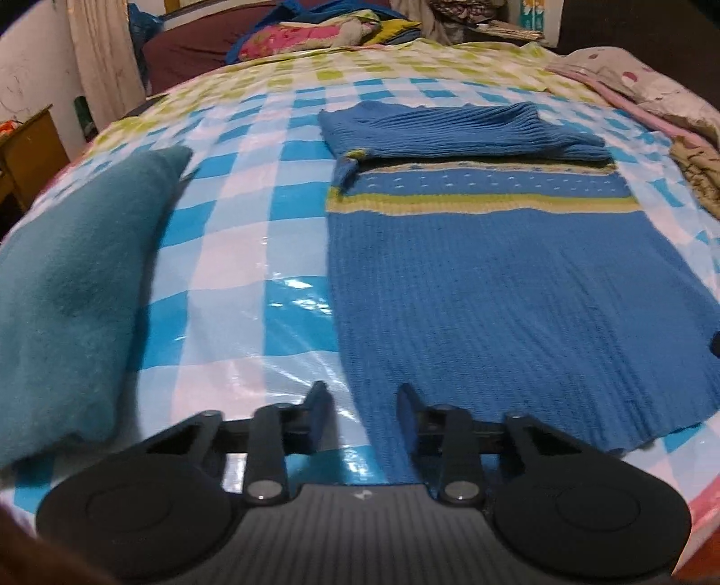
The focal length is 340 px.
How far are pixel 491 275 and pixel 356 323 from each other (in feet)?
0.296

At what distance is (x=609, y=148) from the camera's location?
365mm

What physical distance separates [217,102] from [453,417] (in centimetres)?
76.0

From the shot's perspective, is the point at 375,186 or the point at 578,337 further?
the point at 375,186

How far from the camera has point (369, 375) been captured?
0.169m

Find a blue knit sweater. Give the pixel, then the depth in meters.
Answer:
(517, 288), 0.190 meters

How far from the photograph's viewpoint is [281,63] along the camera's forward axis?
0.835 meters

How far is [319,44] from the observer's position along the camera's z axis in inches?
49.22

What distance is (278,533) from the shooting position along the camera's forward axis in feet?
0.156

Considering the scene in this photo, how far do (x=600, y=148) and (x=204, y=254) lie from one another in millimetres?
423

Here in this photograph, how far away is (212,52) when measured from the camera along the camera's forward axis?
143.2 centimetres

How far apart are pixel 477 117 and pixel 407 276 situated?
22.0 cm

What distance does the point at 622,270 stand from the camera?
0.185 metres

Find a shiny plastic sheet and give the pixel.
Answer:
[252,269]

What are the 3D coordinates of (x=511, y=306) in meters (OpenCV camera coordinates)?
(0.087, -0.004, 0.182)

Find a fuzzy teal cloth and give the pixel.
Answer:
[67, 293]

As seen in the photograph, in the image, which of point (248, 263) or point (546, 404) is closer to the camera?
point (546, 404)

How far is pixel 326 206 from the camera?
0.247 meters

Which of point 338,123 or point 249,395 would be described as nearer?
point 249,395

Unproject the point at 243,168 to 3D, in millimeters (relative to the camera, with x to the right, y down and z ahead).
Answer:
(-126, -153, 317)
